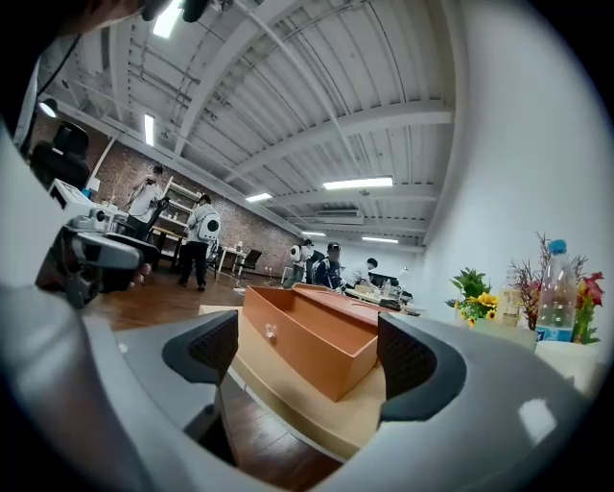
How far off is point (254,225) from whoever took this picture, in feet? A rough figure will do. Approx. 18 ft.
Which of these two is further from the camera: the box at (316,342), point (413,180)? Point (413,180).
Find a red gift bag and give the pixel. Not in the image.
